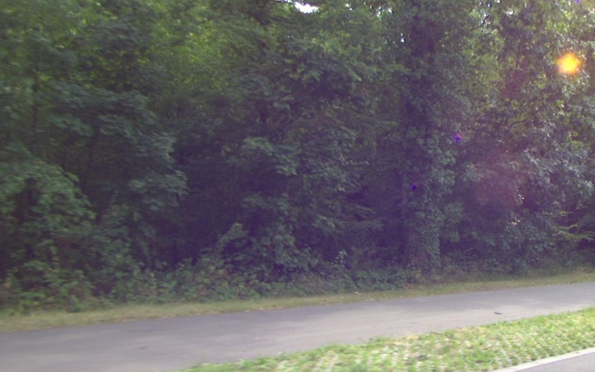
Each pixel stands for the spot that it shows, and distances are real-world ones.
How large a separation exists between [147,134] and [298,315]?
512cm

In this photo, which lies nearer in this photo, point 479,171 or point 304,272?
point 304,272

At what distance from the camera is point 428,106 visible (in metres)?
16.2

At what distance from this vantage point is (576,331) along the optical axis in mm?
8559

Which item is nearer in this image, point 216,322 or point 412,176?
point 216,322

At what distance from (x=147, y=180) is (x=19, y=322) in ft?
14.3

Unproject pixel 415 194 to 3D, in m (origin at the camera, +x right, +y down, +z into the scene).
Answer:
(3.30, 0.23, 16.63)

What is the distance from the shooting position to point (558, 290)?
13939 mm

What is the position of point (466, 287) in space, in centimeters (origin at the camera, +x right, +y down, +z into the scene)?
(408, 235, 1427)

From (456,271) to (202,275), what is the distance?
7396 millimetres

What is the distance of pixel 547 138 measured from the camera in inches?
772

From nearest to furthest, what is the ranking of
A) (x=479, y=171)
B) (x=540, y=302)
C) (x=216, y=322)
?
1. (x=216, y=322)
2. (x=540, y=302)
3. (x=479, y=171)

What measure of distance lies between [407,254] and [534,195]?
6.64m

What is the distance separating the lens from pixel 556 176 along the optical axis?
17891 millimetres

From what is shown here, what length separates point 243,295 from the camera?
1268 centimetres

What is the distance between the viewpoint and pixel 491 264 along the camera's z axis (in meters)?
18.0

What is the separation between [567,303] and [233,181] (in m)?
9.58

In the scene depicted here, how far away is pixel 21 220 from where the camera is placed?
46.0 ft

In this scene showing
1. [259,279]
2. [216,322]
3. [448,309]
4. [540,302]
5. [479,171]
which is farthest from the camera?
[479,171]

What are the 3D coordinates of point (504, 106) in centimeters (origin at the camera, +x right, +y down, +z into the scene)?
(651, -240, 1880)

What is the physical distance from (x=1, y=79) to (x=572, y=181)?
49.2 feet

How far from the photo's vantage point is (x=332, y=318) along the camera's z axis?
9554 mm

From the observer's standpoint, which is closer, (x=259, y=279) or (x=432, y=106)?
(x=259, y=279)
